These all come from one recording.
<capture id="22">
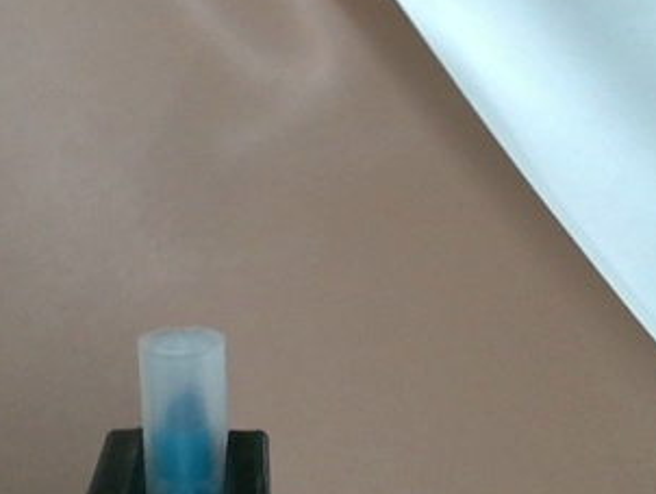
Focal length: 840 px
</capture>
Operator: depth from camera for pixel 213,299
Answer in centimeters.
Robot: 45.8cm
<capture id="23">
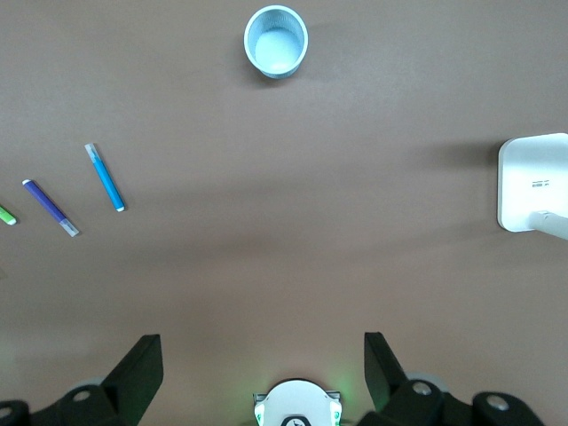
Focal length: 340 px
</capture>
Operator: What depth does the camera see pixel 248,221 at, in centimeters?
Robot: 64.8cm
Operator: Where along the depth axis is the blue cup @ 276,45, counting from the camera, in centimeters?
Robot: 56.6cm
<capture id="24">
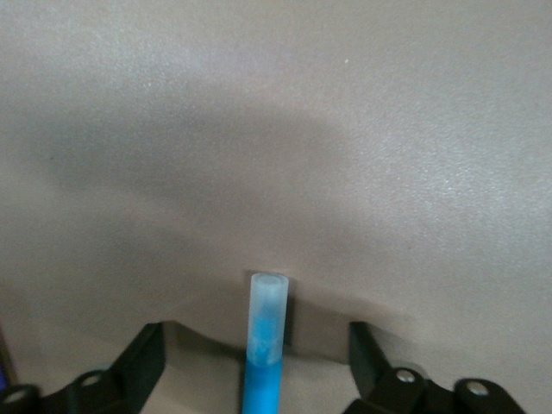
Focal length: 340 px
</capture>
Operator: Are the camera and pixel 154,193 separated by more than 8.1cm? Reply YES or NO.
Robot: YES
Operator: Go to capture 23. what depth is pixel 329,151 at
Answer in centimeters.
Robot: 61.0cm
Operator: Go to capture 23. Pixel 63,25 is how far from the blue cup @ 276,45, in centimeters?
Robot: 35.9cm
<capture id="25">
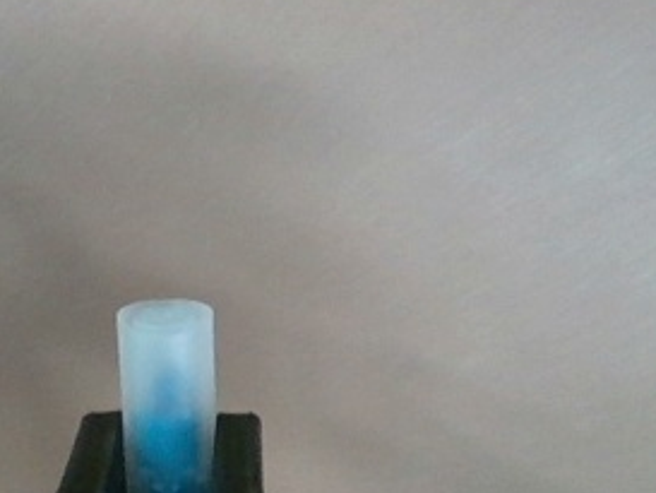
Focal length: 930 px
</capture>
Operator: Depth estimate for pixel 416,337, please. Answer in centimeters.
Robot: 24.5cm
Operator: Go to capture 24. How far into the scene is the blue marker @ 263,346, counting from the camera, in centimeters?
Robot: 13.4cm
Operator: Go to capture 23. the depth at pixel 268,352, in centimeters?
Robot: 71.9cm
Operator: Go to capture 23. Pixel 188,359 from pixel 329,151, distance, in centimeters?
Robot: 52.4cm
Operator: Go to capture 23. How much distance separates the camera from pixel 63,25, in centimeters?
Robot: 57.0cm
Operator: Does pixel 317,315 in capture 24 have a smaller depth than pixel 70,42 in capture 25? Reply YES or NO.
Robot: YES
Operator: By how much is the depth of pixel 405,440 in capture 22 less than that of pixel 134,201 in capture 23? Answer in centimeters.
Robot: 21.8cm
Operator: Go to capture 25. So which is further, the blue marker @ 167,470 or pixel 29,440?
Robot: pixel 29,440
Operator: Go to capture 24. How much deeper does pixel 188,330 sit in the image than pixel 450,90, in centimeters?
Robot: 2.4cm
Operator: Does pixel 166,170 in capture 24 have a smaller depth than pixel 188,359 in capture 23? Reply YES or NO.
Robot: YES
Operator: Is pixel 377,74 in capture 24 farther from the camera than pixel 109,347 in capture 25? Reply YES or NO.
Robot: NO
